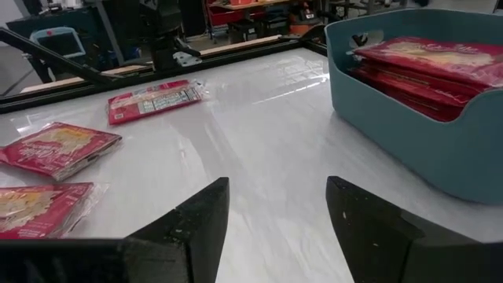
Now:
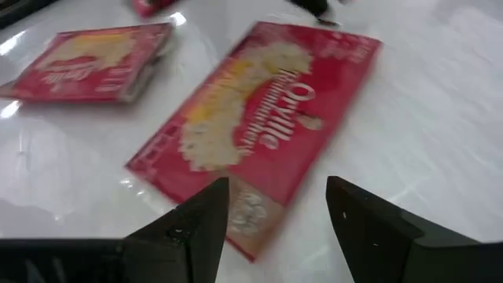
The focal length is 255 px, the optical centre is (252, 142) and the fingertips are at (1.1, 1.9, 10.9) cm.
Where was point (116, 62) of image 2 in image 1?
[69, 152]
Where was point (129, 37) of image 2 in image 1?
[90, 137]
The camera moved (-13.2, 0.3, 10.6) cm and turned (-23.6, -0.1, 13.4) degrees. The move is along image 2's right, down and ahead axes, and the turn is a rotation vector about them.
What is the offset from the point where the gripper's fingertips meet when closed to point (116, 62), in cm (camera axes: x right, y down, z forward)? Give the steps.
Same point in image 1: (69, 152)
Lens distortion: small
Corrected for the turn = (69, 152) rotated by (23.6, 0.1, -13.4) degrees = (58, 89)
Disparity in x = 58 - 116 = -58 px
Pixels from centre = 58 - 252 = -194 px
Depth = (focal length * move right - pixels from centre * move ahead) / disparity = (255 * (-13.2) - (-194) * 10.6) / (-58) = (-3366 - (-2056.4)) / (-58) = -1309.6 / (-58) = 22.6 cm
Right of the camera = (x - centre x) * depth / focal length = (116 - 252) * 22.6 / 255 = -12.1 cm
Down from the camera = (y - centre y) * depth / focal length = (62 - 142) * 22.6 / 255 = -7.1 cm
From the fingertips = (right, down, depth) - fingertips = (-12.1, -7.1, 22.6) - (1.1, 1.9, 10.9) = (-13.2, -9.0, 11.7) cm
If I closed now, would that point be between the fingertips? no
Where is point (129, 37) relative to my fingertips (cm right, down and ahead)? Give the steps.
Same point in image 1: (90, 137)
Lens distortion: small
Corrected for the turn = (90, 137) rotated by (23.6, 0.1, -13.4) degrees = (71, 68)
Disparity in x = 71 - 129 = -58 px
Pixels from centre = 71 - 252 = -181 px
Depth = (focal length * move right - pixels from centre * move ahead) / disparity = (255 * (-13.2) - (-181) * 10.6) / (-58) = (-3366 - (-1918.6)) / (-58) = -1447.4 / (-58) = 25.0 cm
Right of the camera: about -12.2 cm
Down from the camera: about -10.4 cm
From the fingertips = (right, down, depth) - fingertips = (-12.2, -10.4, 25.0) - (1.1, 1.9, 10.9) = (-13.3, -12.3, 14.1) cm
If I closed now, would that point be between the fingertips? no
